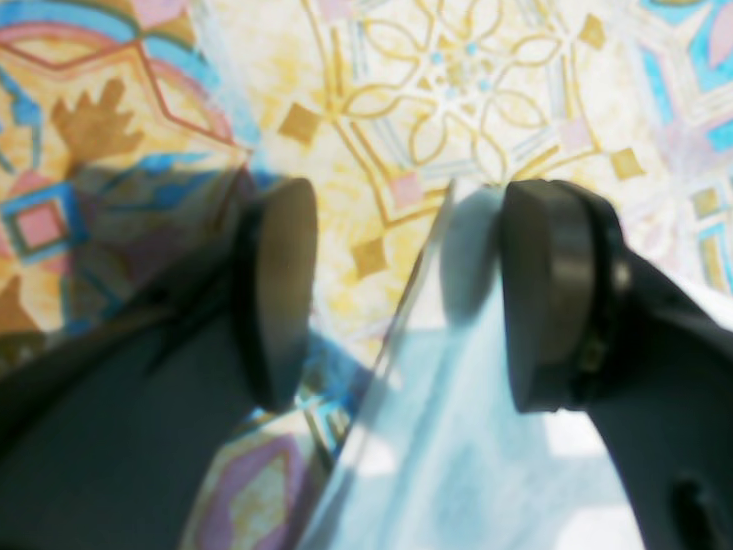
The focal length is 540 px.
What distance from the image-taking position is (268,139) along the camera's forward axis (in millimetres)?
103

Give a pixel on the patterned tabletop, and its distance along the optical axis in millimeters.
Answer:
(477, 34), 105 millimeters

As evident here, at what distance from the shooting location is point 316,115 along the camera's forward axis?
103mm

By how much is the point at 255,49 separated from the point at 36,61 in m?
0.037

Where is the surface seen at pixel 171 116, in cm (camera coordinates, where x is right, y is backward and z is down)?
(-3.5, -10.1, -2.9)

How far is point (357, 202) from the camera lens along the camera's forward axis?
0.344 ft

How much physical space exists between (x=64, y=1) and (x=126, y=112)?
2.1 centimetres

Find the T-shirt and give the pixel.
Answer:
(437, 485)

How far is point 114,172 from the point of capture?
0.333ft

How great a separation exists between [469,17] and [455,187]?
1.34 inches

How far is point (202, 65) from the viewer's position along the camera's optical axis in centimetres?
10.1

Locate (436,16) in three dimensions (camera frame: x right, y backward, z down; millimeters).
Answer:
(14, -104, -51)

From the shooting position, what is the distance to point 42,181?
0.101 m

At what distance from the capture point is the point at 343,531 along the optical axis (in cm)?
11.1

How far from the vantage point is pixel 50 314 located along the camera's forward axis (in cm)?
10.3

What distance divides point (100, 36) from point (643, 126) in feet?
0.351
